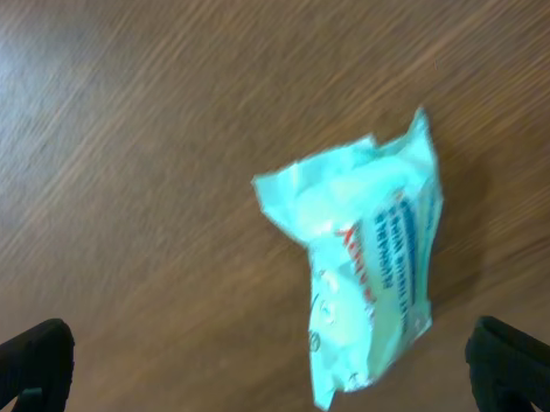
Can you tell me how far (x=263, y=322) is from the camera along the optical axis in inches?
8.71

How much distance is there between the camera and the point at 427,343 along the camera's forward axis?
0.718 ft

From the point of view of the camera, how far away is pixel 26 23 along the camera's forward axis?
15.7cm

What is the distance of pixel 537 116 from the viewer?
0.156m

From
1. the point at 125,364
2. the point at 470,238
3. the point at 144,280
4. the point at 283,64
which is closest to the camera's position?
the point at 283,64

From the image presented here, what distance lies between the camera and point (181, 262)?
20.6cm

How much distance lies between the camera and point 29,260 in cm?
21.4

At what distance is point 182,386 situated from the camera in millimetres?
254

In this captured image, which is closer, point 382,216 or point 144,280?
point 382,216

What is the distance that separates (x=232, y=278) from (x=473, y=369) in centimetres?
14.4

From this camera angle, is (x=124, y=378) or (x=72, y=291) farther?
(x=124, y=378)

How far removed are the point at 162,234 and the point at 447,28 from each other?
0.160 meters

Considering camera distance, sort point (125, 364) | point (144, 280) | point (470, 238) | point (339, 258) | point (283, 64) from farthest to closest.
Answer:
point (125, 364)
point (144, 280)
point (470, 238)
point (283, 64)
point (339, 258)

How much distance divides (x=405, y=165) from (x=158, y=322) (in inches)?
6.67

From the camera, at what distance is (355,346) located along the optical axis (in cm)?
15.7

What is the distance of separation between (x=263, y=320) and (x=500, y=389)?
0.524ft

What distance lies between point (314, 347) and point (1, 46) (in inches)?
7.45

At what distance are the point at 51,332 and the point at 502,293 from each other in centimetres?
20.7

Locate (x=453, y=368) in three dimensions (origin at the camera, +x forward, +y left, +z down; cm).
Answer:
(8.7, -4.2, 3.8)

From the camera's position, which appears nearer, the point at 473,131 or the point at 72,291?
the point at 473,131

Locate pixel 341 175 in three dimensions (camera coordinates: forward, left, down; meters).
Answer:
(0.140, -0.025, -0.011)

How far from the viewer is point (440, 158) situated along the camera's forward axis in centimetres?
16.8

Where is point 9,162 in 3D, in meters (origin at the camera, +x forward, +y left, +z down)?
(0.187, 0.129, -0.021)
